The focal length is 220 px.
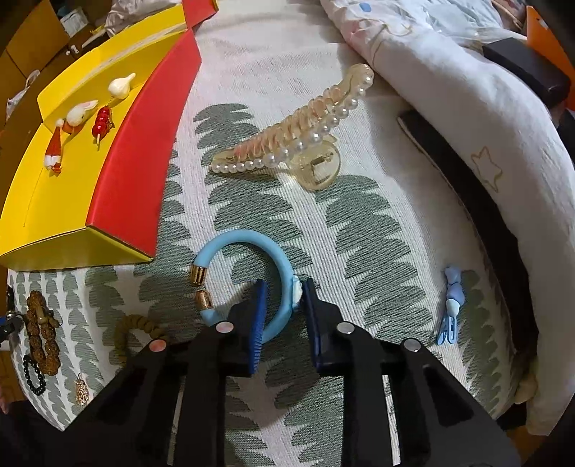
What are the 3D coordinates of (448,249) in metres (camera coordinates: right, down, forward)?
(0.121, 0.013, 0.131)

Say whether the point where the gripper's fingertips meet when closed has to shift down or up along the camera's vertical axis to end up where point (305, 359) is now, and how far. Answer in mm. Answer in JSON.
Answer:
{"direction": "down", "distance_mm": 34}

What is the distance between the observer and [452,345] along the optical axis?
0.106 metres

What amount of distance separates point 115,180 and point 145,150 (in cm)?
3.7

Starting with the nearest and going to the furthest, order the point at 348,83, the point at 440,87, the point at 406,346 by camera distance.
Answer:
1. the point at 406,346
2. the point at 348,83
3. the point at 440,87

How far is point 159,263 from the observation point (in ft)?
0.402

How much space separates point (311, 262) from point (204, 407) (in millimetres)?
93

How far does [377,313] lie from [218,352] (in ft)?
0.300

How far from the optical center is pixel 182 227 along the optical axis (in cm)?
12.9

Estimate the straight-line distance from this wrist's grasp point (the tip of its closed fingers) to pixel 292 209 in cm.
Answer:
5.0

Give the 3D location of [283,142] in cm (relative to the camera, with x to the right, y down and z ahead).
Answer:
(-0.1, -4.8, 11.3)

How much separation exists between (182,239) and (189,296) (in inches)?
1.38

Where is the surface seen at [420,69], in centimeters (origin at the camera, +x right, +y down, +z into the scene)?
(10.8, -12.8, 11.6)

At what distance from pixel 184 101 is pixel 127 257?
0.486 feet

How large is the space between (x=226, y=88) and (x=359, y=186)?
15.3cm

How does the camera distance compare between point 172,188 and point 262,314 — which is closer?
point 262,314

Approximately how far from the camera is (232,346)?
6.9 centimetres

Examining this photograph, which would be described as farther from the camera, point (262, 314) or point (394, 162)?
point (394, 162)

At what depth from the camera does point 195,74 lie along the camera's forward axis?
7.32 inches

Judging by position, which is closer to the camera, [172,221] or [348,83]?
[348,83]

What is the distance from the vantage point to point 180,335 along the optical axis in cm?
11.3

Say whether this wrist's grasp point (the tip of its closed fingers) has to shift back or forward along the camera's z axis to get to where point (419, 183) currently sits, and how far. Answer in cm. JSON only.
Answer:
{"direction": "forward", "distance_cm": 1.9}

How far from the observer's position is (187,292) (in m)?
0.119

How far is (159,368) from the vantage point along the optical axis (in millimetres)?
51

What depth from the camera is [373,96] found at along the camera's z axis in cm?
17.2

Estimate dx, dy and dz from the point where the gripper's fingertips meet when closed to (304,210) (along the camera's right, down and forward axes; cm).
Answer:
(1.1, -4.9, 0.3)

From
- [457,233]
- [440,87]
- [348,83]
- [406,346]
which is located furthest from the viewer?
[457,233]
